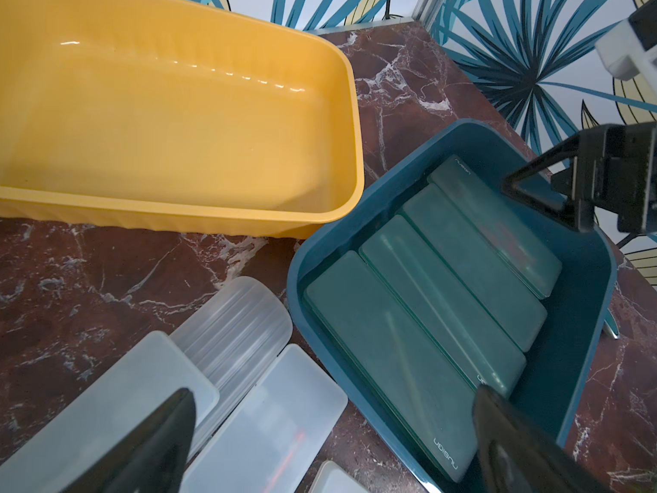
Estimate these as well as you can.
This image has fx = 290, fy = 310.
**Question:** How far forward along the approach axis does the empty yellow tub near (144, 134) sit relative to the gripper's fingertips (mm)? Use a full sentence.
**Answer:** The remaining forward travel before the fingers are even with the empty yellow tub near (144, 134) is 263 mm.

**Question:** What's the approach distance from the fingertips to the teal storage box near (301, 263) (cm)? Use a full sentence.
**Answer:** The forward distance from the fingertips along the approach axis to the teal storage box near (301, 263) is 14.0 cm.

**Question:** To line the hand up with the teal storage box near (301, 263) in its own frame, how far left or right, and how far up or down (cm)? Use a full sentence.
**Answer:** It's 2.6 cm to the left and 4.0 cm down in the gripper's frame.

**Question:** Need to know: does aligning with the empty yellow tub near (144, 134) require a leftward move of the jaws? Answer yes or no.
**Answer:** Yes.

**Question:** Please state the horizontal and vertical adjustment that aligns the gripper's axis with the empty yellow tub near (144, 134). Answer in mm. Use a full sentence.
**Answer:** It's 204 mm to the left and 37 mm up in the gripper's frame.

